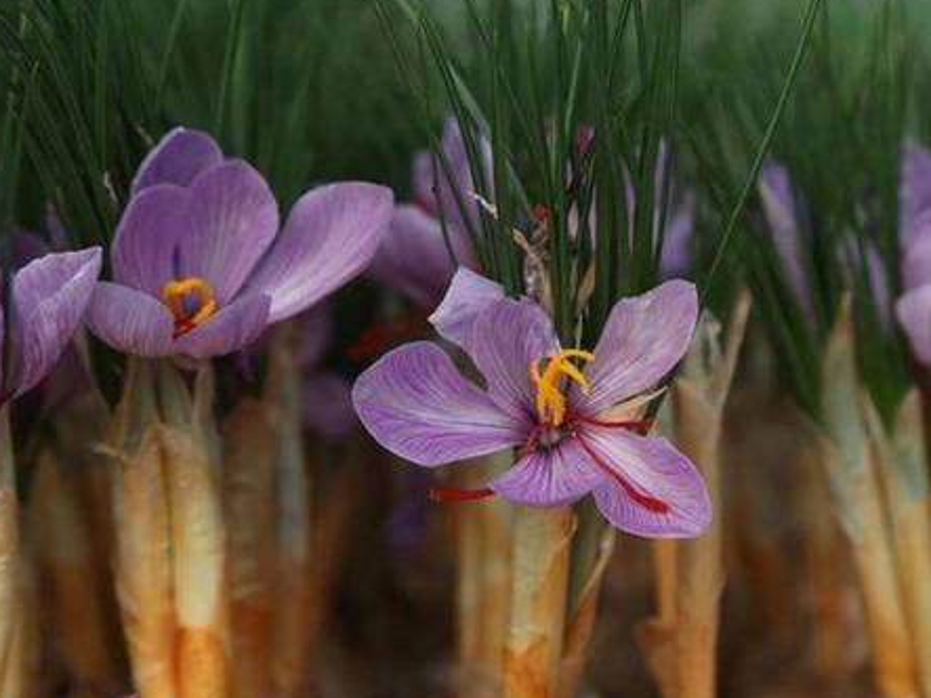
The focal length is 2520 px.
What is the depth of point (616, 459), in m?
0.395
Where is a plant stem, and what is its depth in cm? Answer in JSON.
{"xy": [146, 549], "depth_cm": 43.0}
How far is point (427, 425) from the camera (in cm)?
39.7
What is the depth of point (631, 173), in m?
0.404
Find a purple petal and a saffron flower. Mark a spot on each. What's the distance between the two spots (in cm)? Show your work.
Purple petal: pixel (429, 408), depth ≈ 39.7 cm
Saffron flower: pixel (547, 404), depth ≈ 39.7 cm
Offset in the image plane ≈ 1.9 cm
Depth offset = 39.7 - 39.7 = 0.0 cm
Straight-line distance = sqrt(offset in the image plane^2 + depth offset^2) = sqrt(1.9^2 + 0.0^2) = 1.9 cm
